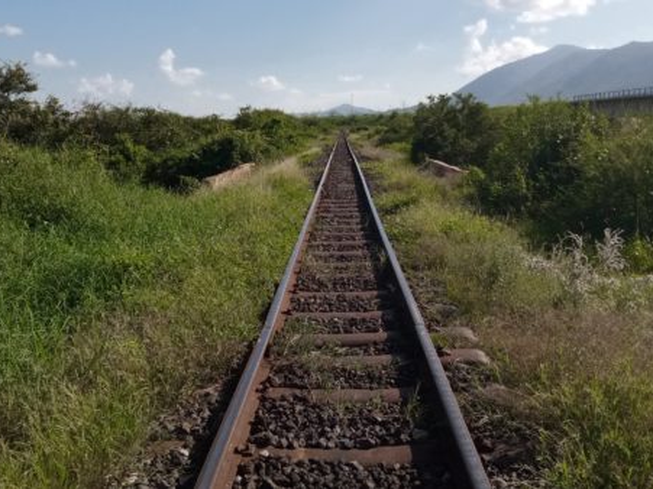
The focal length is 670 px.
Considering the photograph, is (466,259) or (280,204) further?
(280,204)

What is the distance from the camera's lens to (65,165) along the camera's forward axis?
10.5 metres

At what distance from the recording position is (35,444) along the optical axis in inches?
134

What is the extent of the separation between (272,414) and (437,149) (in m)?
20.1

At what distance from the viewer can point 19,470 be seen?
3.21m

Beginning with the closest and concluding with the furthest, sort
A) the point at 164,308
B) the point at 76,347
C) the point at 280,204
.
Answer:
the point at 76,347
the point at 164,308
the point at 280,204

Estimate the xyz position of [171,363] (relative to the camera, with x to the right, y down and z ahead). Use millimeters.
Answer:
(-1039, 801, 4495)

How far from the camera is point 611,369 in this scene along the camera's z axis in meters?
3.88

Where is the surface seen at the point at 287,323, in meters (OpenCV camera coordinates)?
(-0.32, 0.64, 5.48)

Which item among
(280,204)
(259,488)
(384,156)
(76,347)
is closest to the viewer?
(259,488)

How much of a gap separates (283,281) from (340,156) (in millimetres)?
24743

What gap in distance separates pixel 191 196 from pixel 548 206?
632cm

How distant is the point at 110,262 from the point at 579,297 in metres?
4.38

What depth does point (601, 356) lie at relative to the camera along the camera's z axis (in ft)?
13.6

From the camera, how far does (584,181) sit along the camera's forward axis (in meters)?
9.82

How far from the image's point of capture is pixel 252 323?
5531 millimetres

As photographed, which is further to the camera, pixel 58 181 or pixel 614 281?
pixel 58 181

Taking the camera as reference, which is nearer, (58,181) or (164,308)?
(164,308)

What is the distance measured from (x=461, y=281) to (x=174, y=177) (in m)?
14.6

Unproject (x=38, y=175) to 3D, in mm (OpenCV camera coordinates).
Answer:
(-4033, -963, 9379)

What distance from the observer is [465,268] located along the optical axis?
699 centimetres

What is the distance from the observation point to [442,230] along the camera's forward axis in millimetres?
9134

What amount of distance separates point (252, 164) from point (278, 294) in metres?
15.4
